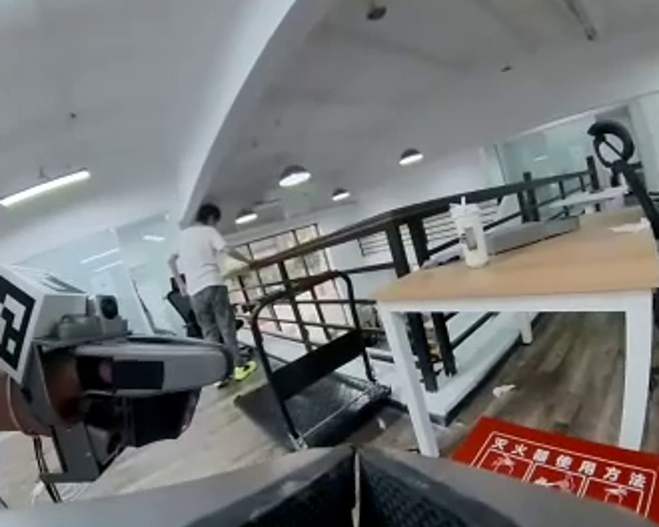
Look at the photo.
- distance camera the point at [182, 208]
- Its depth is about 186.1 inches.
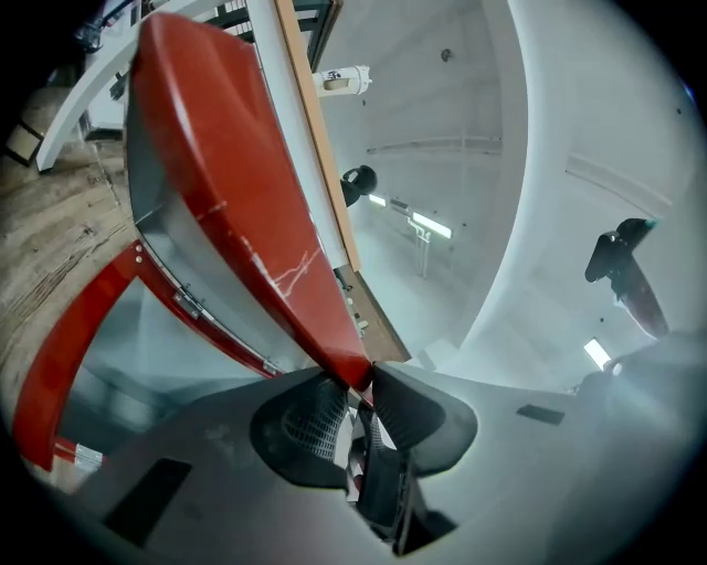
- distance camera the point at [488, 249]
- Its depth is about 54.8 inches.
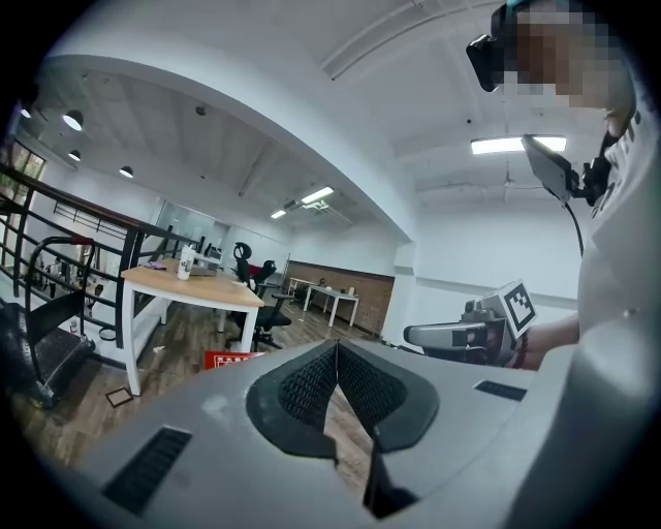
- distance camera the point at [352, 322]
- Its depth is about 147.7 inches.
